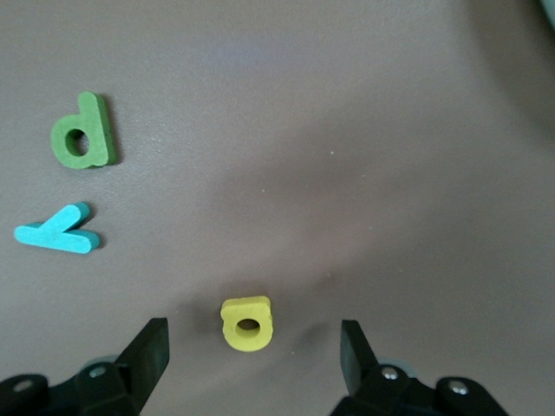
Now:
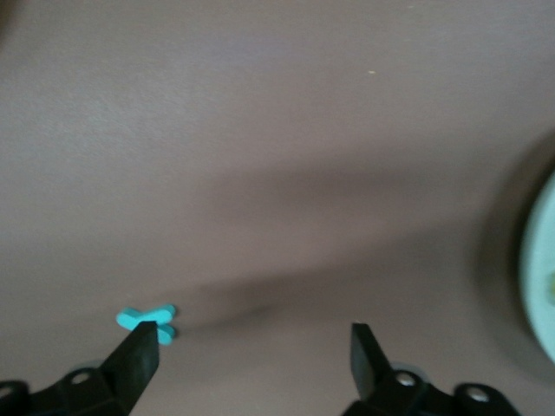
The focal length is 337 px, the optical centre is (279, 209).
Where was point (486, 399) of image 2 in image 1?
on the gripper
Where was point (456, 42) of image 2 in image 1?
out of view
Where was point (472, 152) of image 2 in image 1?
out of view
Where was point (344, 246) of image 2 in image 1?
[274, 53]
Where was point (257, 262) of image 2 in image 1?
[168, 111]
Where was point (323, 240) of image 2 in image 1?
[243, 53]
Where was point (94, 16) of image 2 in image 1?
out of view
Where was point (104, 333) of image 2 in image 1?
[18, 266]
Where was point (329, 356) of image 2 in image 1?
[310, 216]
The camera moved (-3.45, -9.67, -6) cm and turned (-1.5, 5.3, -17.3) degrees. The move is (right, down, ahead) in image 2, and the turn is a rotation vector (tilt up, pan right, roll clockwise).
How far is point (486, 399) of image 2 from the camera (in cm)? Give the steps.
Match in image 1: it moves with the camera, so can't triangulate
Depth ≈ 9.3 cm
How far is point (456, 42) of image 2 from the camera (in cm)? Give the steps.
Match in image 1: out of view, so can't triangulate
Depth ≈ 18.9 cm
